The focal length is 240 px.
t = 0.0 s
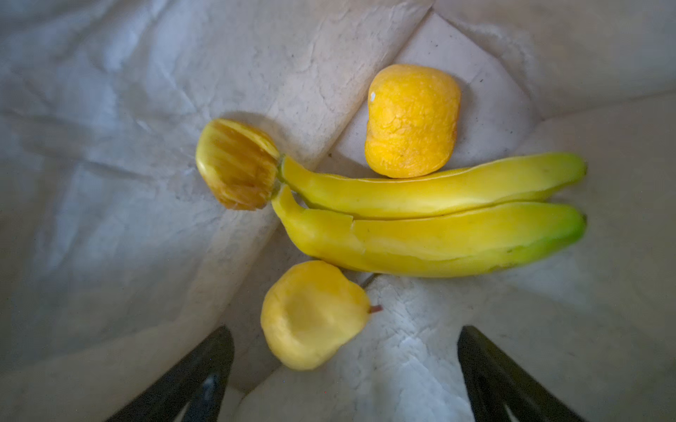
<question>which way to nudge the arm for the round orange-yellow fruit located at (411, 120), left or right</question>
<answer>right</answer>
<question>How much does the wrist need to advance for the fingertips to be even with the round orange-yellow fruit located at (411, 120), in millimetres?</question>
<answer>70</answer>
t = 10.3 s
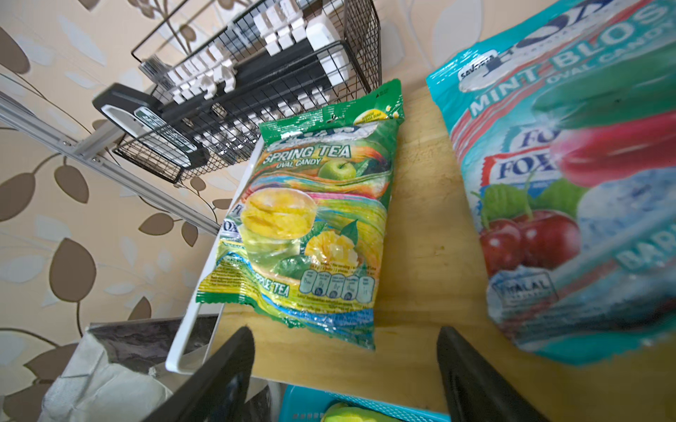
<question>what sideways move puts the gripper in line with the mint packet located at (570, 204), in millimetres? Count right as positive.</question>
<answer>73</answer>
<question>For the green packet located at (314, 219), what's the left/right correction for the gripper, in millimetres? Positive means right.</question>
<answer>-17</answer>
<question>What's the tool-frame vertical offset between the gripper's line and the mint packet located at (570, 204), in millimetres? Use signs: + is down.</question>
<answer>-53</answer>
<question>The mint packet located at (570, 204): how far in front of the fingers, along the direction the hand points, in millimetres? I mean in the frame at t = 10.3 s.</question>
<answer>6</answer>
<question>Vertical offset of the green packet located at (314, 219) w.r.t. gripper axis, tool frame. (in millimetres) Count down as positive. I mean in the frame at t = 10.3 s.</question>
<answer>-19</answer>
